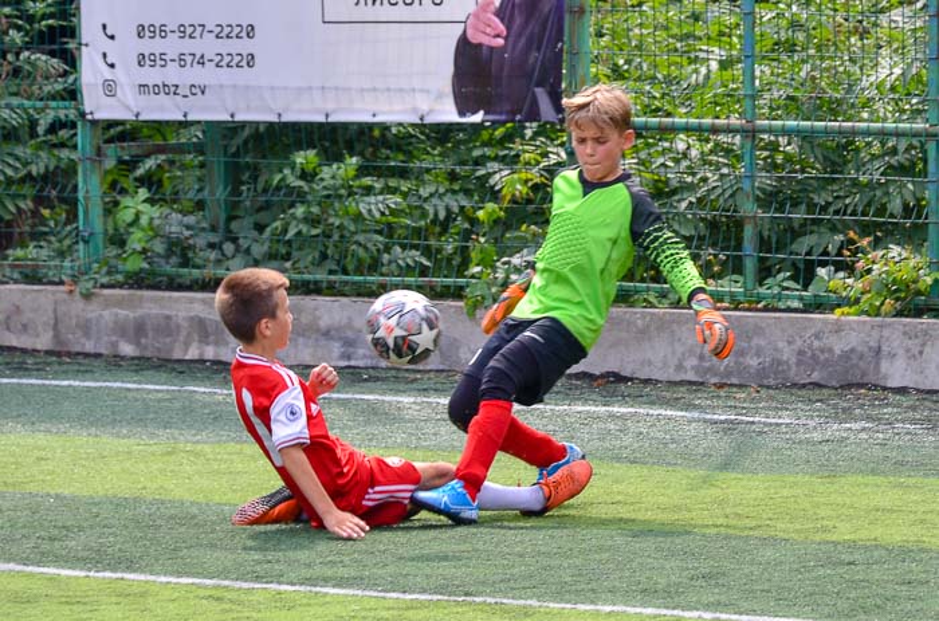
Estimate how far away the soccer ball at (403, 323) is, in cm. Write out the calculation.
Edge pixels: (402, 289), (402, 366)
True size ~ 28.5 cm
Size in pixels = 366 - 289 = 77 px
Focal length ~ 3500 px
Depth = focal length * true size / size in pixels = 3500 * 28.5 / 77 = 1295.5 cm
